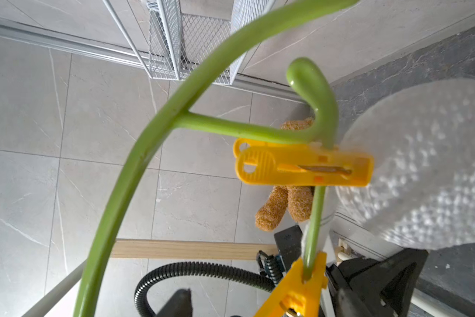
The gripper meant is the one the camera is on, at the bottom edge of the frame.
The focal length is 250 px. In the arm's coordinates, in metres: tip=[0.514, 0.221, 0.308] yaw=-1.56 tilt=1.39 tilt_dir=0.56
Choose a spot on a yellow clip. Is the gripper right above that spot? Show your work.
Yellow clip: at (295, 295)
Spot straight below the gripper: (268, 301)
Error right in the picture ≈ -0.027 m, after correcting for the viewing angle (in raw pixels, the point is right of the landing spot)
Error up in the picture ≈ 0.004 m
Picture right, in the arm's axes = (cos(yaw), sin(yaw)) = (cos(-1.56), sin(-1.56)) = (0.011, -1.000)
Picture up, in the arm's axes = (-sin(yaw), cos(yaw)) = (1.000, 0.011)
Move = error right × picture right + error up × picture up = -0.027 × (0.011, -1.000) + 0.004 × (1.000, 0.011) = (0.004, 0.027) m
Target = tip + move = (0.514, 0.221) + (0.004, 0.027) = (0.518, 0.248) m
Distance to move = √(0.004² + 0.027²) = 0.027 m
Lined up (within 0.02 m)? 0.027 ≥ 0.02, so no
